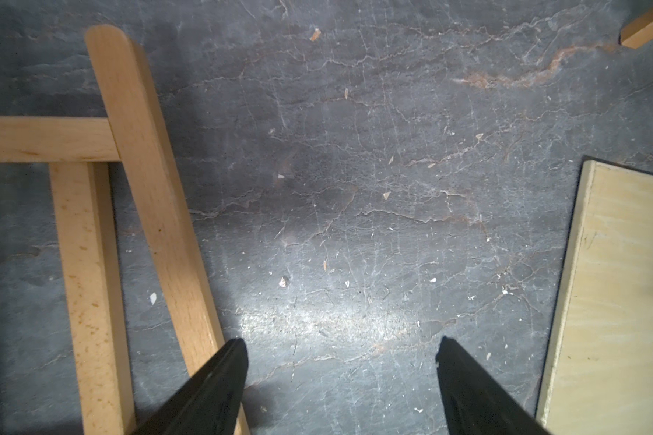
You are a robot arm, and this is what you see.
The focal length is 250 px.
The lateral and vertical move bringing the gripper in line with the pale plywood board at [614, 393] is 26.9 cm right and 16.7 cm down.
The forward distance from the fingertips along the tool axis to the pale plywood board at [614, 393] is 7.8 cm.
